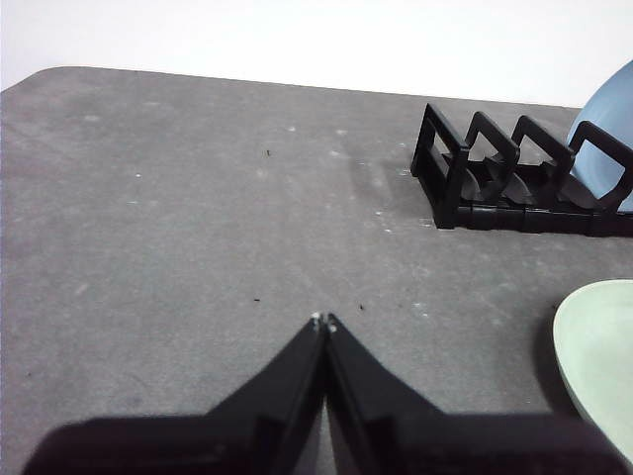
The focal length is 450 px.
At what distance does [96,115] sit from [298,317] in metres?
0.41

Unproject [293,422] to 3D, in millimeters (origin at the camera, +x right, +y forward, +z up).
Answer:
(-5, 81, -33)

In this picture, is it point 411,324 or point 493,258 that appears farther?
point 493,258

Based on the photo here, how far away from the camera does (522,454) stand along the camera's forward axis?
0.171 feet

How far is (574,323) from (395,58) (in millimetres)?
561

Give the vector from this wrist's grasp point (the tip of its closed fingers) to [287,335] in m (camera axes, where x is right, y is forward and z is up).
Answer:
(-0.023, 0.153, -0.035)

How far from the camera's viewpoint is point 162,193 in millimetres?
411

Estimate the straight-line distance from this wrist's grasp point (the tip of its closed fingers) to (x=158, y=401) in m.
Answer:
0.15

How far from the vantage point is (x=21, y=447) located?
0.693 ft

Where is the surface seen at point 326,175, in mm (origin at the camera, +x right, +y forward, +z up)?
(3, 478, 67)

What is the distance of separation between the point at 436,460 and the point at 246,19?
0.74m

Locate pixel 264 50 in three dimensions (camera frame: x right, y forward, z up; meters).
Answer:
(-0.093, 0.711, 0.296)

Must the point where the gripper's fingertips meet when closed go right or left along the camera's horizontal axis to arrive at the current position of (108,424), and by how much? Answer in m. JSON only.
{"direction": "left", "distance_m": 0.027}

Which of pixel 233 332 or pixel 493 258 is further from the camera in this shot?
pixel 493 258

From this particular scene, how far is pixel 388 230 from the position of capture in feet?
1.32

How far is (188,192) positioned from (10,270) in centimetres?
15.5

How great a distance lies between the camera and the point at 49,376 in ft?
0.80

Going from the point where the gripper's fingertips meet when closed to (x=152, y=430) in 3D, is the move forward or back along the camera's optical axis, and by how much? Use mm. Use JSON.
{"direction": "back", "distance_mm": 78}

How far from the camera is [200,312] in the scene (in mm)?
294

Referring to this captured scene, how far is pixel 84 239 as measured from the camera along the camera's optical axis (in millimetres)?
343

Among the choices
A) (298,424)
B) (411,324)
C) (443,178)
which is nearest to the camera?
(298,424)

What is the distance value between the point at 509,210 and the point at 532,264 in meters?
0.06

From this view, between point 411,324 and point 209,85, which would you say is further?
point 209,85

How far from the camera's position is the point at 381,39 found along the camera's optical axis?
71.5cm

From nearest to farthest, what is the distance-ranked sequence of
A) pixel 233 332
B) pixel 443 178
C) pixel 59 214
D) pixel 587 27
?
pixel 233 332, pixel 59 214, pixel 443 178, pixel 587 27

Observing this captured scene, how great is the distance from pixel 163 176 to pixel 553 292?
1.181 ft

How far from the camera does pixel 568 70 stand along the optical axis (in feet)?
2.51
